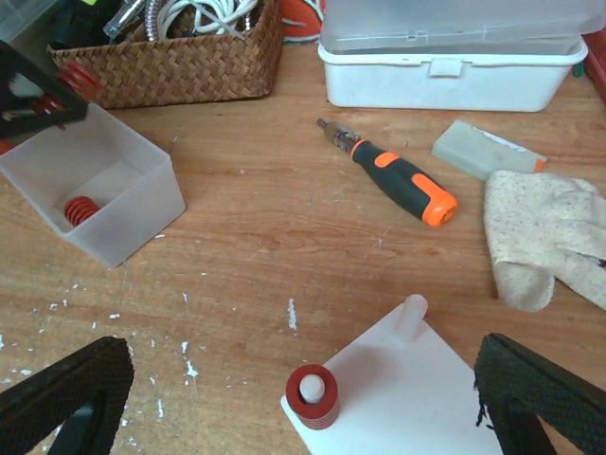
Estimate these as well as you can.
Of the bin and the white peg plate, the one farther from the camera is the bin.
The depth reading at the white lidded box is 37.5 centimetres.
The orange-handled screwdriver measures 3.4 centimetres across.
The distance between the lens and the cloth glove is 30.4 centimetres.
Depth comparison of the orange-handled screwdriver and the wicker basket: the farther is the wicker basket.
